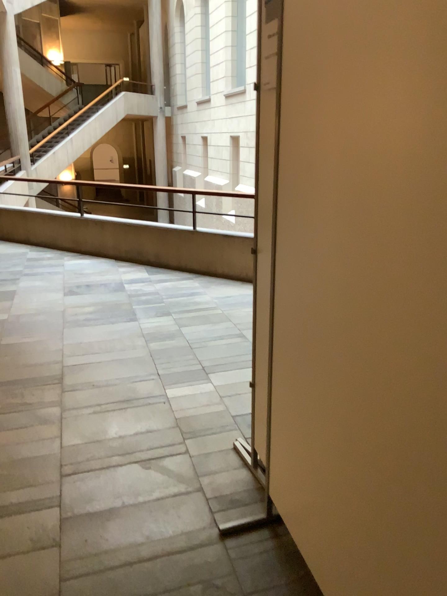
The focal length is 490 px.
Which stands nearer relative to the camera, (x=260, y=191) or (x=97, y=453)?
(x=260, y=191)

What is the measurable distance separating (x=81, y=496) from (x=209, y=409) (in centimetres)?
88

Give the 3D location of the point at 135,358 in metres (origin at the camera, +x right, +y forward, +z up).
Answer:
(-0.63, 3.47, -0.44)

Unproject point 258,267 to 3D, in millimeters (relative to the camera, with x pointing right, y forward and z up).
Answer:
(134, 1944, 112)

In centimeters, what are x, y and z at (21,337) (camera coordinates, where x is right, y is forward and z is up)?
(-158, 383, -32)

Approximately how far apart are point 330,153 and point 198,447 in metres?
1.72

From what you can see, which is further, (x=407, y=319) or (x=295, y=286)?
(x=295, y=286)

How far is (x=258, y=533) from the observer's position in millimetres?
1928

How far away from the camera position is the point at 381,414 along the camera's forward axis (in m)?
1.11

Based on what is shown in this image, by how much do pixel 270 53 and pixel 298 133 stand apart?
41 centimetres

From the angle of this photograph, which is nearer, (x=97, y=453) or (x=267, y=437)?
(x=267, y=437)

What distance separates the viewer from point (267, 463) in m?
1.94

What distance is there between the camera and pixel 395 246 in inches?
39.5

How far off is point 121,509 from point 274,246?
4.18ft

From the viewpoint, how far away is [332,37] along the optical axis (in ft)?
3.84

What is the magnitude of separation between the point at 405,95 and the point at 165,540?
174 cm

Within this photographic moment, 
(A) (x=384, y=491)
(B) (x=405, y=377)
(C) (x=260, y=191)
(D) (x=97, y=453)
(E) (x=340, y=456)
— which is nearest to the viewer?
(B) (x=405, y=377)

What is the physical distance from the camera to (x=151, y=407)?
2.84 m

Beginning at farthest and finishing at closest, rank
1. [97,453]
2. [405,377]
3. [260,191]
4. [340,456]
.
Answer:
[97,453] → [260,191] → [340,456] → [405,377]

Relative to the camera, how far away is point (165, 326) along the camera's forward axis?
4062 millimetres

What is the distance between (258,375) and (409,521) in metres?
1.03

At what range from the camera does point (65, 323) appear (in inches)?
162

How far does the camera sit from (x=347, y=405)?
50.0 inches
